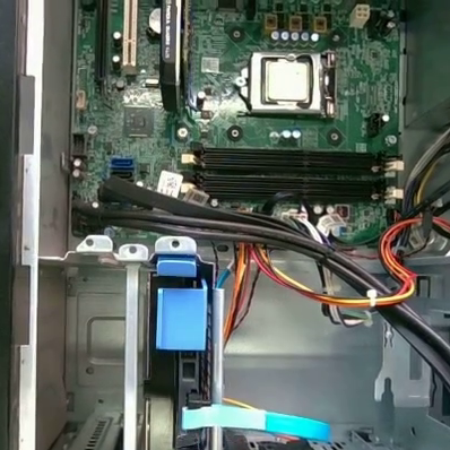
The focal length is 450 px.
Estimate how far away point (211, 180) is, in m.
0.33
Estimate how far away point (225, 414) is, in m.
0.18
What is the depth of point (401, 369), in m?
0.29
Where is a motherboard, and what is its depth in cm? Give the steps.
Location: (232, 104)
Edges: (73, 115), (398, 122)
Size in pixels = sqrt((398 - 73)^2 + (122 - 115)^2) = 325 px
Actual size ≈ 24.4 cm
Distance = focal length * actual size / size in pixels = 450 * 24.4 / 325 = 33.8 cm
